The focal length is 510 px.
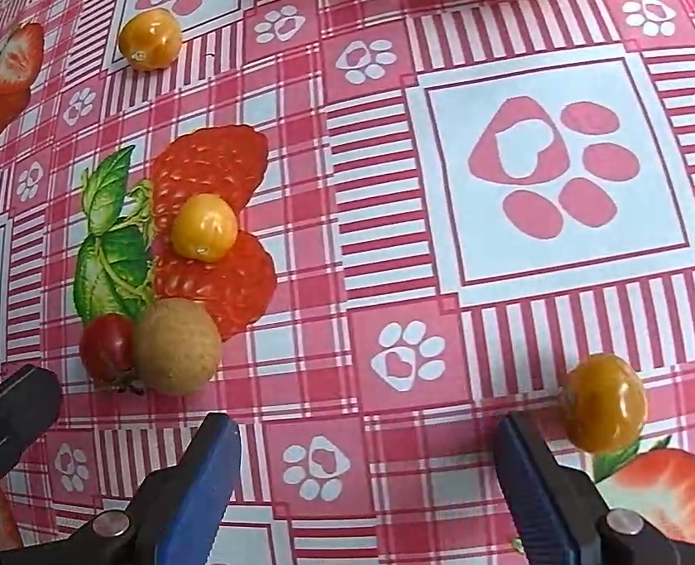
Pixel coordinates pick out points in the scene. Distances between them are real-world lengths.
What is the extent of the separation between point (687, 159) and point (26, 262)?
0.242 meters

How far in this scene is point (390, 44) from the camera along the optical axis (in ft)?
0.498

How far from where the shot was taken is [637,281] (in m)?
0.117

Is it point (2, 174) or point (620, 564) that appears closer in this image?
point (620, 564)

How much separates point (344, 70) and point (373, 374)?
9.5 centimetres

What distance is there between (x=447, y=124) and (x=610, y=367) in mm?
81

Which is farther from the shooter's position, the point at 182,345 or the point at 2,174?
the point at 2,174

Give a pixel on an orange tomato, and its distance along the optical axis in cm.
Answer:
(602, 400), 9.9 cm

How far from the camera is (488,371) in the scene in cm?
12.5

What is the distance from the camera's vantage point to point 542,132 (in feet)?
0.434

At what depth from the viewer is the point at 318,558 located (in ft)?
0.416

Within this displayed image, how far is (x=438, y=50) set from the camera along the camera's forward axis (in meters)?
0.147

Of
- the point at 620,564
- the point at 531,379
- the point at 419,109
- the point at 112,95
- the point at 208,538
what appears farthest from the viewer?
the point at 112,95

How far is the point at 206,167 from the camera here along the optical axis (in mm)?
163

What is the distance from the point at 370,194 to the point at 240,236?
0.042 metres

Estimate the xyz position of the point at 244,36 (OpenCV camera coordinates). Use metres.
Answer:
(-0.039, -0.091, 0.171)

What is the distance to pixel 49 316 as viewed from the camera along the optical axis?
0.569ft

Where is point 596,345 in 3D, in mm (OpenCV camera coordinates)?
(63, 16, 117)
